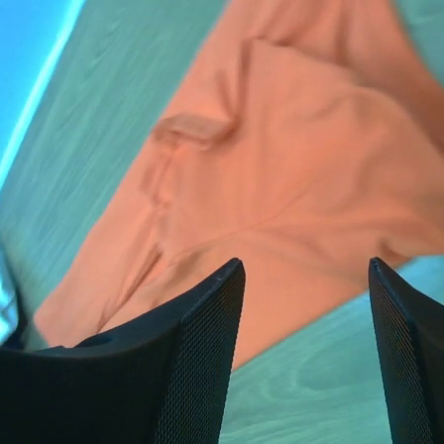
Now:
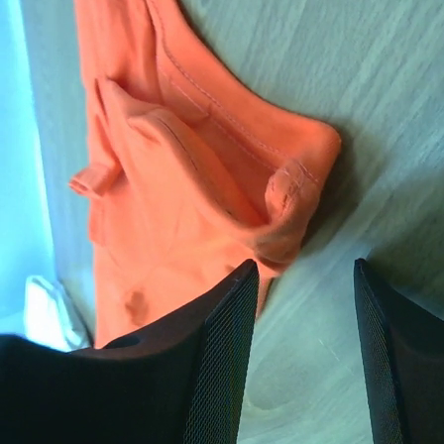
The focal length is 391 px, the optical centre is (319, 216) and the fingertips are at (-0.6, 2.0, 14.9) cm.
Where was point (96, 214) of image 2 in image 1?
[157, 165]
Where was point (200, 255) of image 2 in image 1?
[326, 226]
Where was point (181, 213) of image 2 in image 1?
[319, 184]
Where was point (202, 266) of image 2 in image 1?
[323, 237]
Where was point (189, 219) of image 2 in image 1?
[330, 191]
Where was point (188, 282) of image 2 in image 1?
[295, 252]
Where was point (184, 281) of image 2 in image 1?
[289, 250]
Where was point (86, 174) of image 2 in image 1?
[190, 123]
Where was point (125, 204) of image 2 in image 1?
[222, 162]
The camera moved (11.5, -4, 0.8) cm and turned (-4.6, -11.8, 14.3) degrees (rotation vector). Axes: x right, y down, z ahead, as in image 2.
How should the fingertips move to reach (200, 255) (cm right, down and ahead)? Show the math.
Same point in image 1: (326, 226)
Lens distortion: small
With the camera's turn undone = (326, 226) rotated by (4.6, 11.8, -14.3) degrees = (406, 182)
Disparity in x = 406 − 200 = 206 px
Pixels from centre = 406 − 319 = 87 px
Depth = (focal length × move right − pixels from centre × move ahead) ÷ disparity = (391 × 11.5 − 87 × 0.8) ÷ 206 = (4496.5 − 69.6) ÷ 206 = 4426.9 ÷ 206 = 21.5 cm
Right of the camera = (x − centre x) × depth ÷ focal length = (200 − 319) × 21.5 ÷ 391 = -6.5 cm
Down from the camera = (y − centre y) × depth ÷ focal length = (255 − 216) × 21.5 ÷ 391 = 2.1 cm
Offset = (right, down, depth) − fingertips = (-6.5, 2.1, 21.5) − (-0.6, 2.0, 14.9) = (-5.9, 0.1, 6.6) cm
Would closing now pinch that exact spot? no
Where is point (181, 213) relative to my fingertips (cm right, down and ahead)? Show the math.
Same point in image 1: (319, 184)
Lens distortion: small
With the camera's turn undone = (319, 184) rotated by (4.6, 11.8, -14.3) degrees = (388, 142)
Disparity in x = 388 − 181 = 207 px
Pixels from centre = 388 − 319 = 69 px
Depth = (focal length × move right − pixels from centre × move ahead) ÷ disparity = (391 × 11.5 − 69 × 0.8) ÷ 207 = (4496.5 − 55.2) ÷ 207 = 4441.3 ÷ 207 = 21.5 cm
Right of the camera = (x − centre x) × depth ÷ focal length = (181 − 319) × 21.5 ÷ 391 = -7.6 cm
Down from the camera = (y − centre y) × depth ÷ focal length = (213 − 216) × 21.5 ÷ 391 = -0.2 cm
Offset = (right, down, depth) − fingertips = (-7.6, -0.2, 21.5) − (-0.6, 2.0, 14.9) = (-7.0, -2.2, 6.6) cm
Would closing now pinch that exact spot? no
